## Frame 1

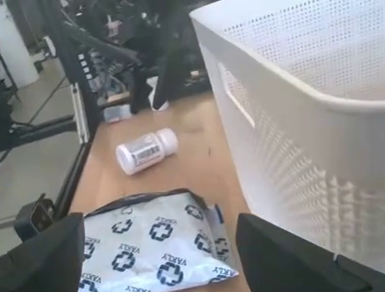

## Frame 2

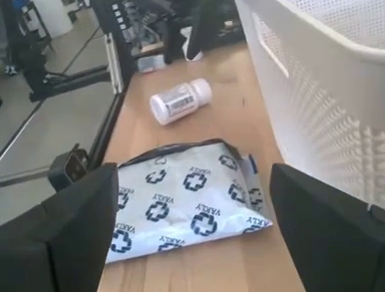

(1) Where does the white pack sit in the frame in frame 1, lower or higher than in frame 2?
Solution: Lower
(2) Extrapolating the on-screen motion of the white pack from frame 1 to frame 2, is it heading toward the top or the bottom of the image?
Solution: The top
